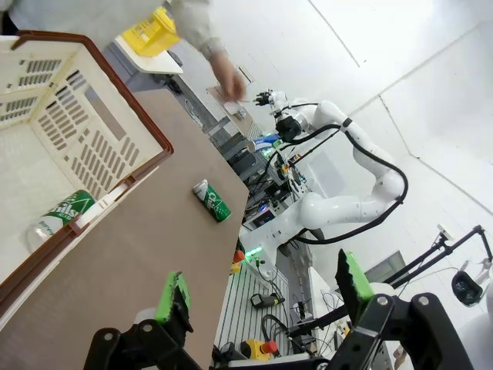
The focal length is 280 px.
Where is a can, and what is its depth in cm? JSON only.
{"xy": [204, 192], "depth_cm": 81.9}
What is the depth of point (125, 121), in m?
0.389
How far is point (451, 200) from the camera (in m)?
2.964
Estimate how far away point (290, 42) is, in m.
3.817
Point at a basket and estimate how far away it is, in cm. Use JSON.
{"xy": [151, 36], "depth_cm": 108.3}
